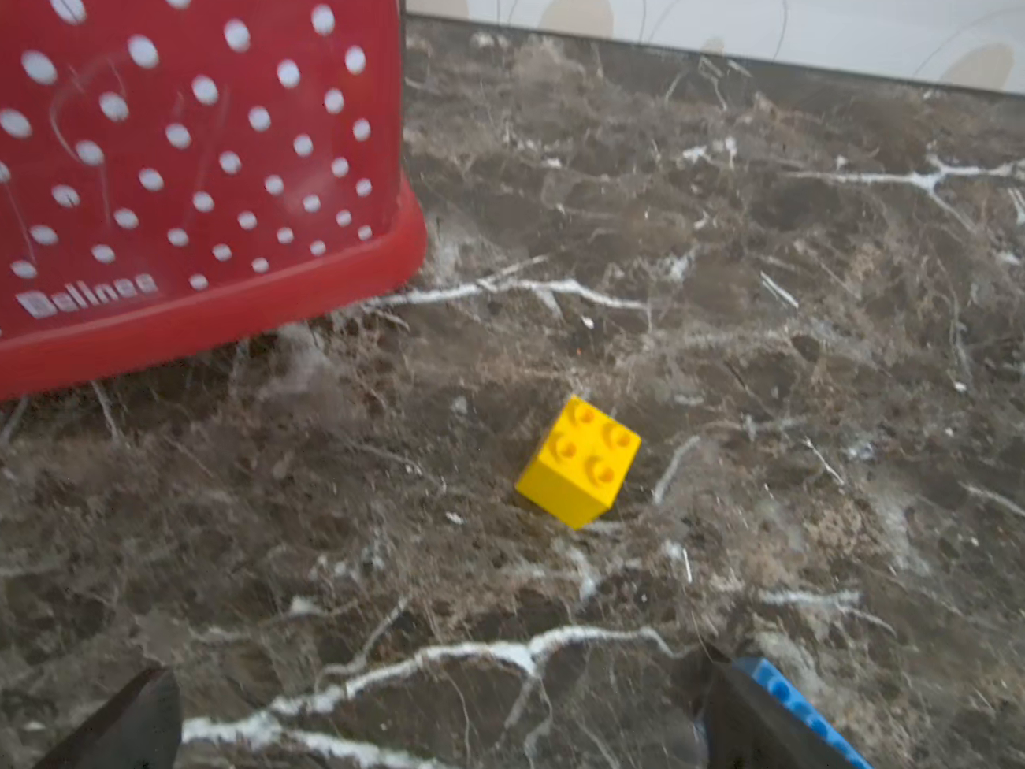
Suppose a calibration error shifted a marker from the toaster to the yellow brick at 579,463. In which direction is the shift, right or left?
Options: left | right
right

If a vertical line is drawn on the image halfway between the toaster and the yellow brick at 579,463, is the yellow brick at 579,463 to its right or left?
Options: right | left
right

